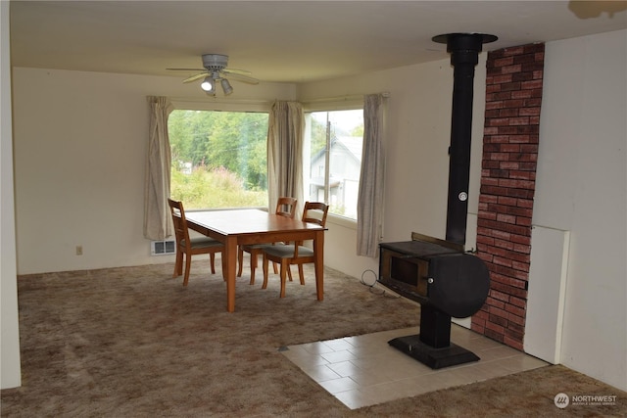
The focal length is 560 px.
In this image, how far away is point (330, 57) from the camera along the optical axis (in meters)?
4.67

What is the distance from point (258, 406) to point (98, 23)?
246 cm

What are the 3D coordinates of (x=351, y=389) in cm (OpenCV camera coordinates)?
(22, 105, 328)

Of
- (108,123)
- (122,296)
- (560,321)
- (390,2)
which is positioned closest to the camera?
(390,2)

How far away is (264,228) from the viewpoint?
193 inches

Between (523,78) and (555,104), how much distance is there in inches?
12.1

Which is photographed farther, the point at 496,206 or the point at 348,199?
the point at 348,199

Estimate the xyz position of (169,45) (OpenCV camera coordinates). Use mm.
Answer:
(-1068, -1217, 4195)

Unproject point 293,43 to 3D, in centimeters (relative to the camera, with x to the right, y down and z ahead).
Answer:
(-14, -119, 405)

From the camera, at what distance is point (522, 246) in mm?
3873

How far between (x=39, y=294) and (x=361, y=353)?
311 centimetres

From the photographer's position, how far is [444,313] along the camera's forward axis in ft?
11.8

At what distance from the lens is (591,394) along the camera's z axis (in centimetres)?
328

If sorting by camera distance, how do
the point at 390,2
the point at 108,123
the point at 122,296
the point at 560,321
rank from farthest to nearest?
the point at 108,123, the point at 122,296, the point at 560,321, the point at 390,2

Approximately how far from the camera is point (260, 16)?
10.4 ft

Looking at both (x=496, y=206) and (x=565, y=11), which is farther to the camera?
(x=496, y=206)

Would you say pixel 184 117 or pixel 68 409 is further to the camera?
pixel 184 117

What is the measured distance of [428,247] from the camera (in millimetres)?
3703

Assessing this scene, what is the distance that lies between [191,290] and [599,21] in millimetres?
3962

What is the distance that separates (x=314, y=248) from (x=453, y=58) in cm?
210

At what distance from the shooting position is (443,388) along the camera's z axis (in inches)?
130

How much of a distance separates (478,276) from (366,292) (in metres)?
1.97

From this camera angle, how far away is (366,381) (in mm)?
3395
